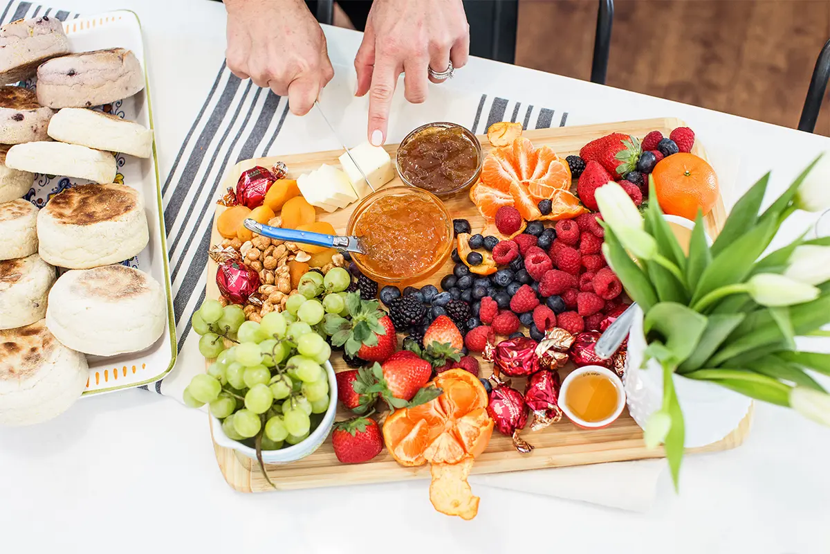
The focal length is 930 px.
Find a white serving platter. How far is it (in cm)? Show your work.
Location: (128, 176)
Opposite edges: (108, 13), (137, 386)
Size in pixels = sqrt((137 - 108)^2 + (386 - 13)^2) = 374 px
Real size ≈ 33.2 cm
Depth = focal length * real size / size in pixels = 930 * 33.2 / 374 = 82.6 cm
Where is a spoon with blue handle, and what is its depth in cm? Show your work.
Location: (307, 237)
Opposite edges: (244, 224), (365, 248)
Size in pixels = sqrt((365 - 244)^2 + (248 - 224)^2) = 123 px
Real size ≈ 9.8 cm
Depth = focal length * real size / size in pixels = 930 * 9.8 / 123 = 74.1 cm
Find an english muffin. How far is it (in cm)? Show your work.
Location: (106, 309)
Opposite edges: (46, 309), (166, 311)
Size in pixels = sqrt((166 - 46)^2 + (311 - 309)^2) = 120 px
Real size ≈ 9.3 cm
Depth = focal length * real size / size in pixels = 930 * 9.3 / 120 = 72.1 cm
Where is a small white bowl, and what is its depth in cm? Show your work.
Location: (292, 449)
Opposite edges: (225, 448), (335, 411)
Size in pixels = sqrt((335 - 225)^2 + (448 - 411)^2) = 116 px
Real size ≈ 8.3 cm
Depth = focal length * real size / size in pixels = 930 * 8.3 / 116 = 66.5 cm
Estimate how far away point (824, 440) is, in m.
0.695
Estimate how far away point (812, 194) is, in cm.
55.2
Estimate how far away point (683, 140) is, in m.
0.753
